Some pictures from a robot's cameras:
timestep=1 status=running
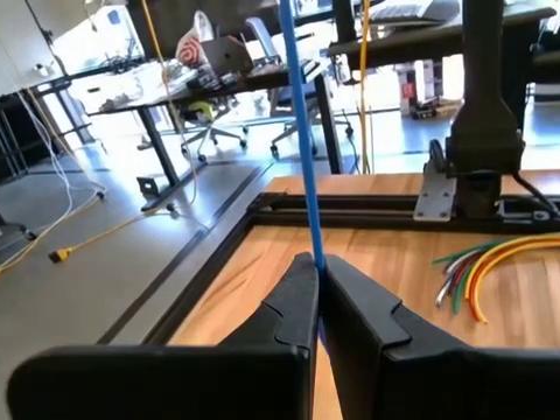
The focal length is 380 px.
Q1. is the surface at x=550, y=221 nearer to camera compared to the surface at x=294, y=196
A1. Yes.

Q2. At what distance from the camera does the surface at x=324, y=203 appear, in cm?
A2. About 62.1 centimeters.

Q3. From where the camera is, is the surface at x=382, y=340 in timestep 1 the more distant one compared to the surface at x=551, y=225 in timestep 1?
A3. No.

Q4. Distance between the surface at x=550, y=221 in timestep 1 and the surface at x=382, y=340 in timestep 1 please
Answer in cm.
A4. About 48.9 centimeters.

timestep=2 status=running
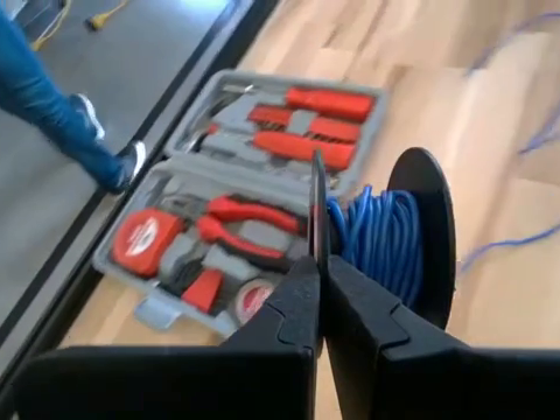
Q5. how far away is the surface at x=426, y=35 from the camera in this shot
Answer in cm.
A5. About 40.4 centimeters.

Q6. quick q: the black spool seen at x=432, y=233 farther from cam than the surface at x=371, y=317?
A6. Yes.

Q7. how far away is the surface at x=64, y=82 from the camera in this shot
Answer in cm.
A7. About 226.2 centimeters.

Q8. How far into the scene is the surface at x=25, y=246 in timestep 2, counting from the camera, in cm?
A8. About 164.9 centimeters.

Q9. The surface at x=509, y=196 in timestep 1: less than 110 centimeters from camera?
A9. Yes.

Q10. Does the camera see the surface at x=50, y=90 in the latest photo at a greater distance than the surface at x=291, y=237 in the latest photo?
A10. Yes.

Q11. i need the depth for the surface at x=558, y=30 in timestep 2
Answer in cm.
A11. About 35.6 centimeters.

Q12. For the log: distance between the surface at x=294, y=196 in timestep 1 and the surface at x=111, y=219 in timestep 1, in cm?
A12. About 234.0 centimeters.

